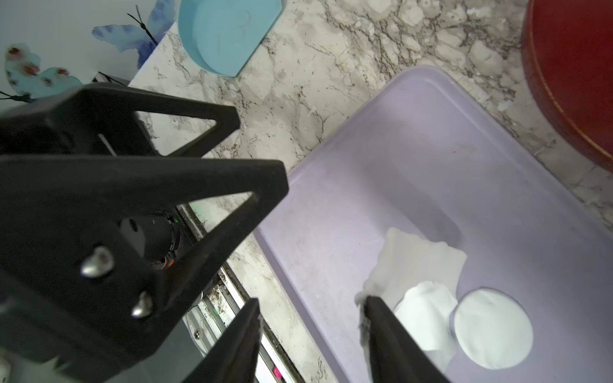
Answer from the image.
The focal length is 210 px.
From where the picture was taken, the purple mat at column 398, row 159 is about 23.4 centimetres away.
The estimated depth of the spot at column 204, row 14 from the camera is 31.9 centimetres.
The segment joining the purple mat at column 398, row 159 and the bench at column 332, row 49 has a length of 15.3 centimetres.
Straight-line distance, the round dumpling wrapper at column 492, row 328 to the spot at column 504, row 198: 11.4 centimetres.
The Euclidean distance from the spot at column 366, row 85 to the spot at column 516, row 292 measures 24.4 centimetres.
The direct distance between the spot at column 204, row 14 and the spot at column 217, row 45 works out to 5.4 centimetres.
